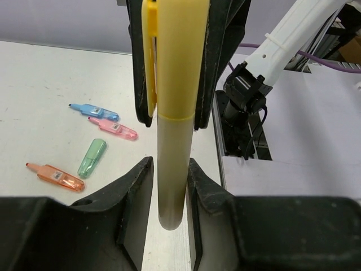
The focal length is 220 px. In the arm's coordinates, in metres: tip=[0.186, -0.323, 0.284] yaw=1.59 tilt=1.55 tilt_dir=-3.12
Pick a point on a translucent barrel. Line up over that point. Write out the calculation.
Translucent barrel: pixel (172, 170)
Going straight down, the gripper lands at: (152, 248)
Offset right in the image ≈ -0.002 m
Offset up in the image ≈ -0.029 m, ignoring height (the point only appears above the landing spot because of the viewpoint)
Image right, in the arm's axes = (cos(yaw), sin(yaw)) = (cos(1.59), sin(1.59)) = (-0.019, 1.000)
Image up, in the arm's axes = (-sin(yaw), cos(yaw)) = (-1.000, -0.019)
Move = offset right × image right + offset up × image up = -0.002 × (-0.019, 1.000) + (-0.029) × (-1.000, -0.019) = (0.029, -0.001) m
Target = tip + move = (0.186, -0.323) + (0.029, -0.001) = (0.215, -0.324) m
Length of the move = √(0.029² + (-0.001)²) = 0.029 m
Already lined up (within 0.02 m)? 0.029 ≥ 0.02, so no
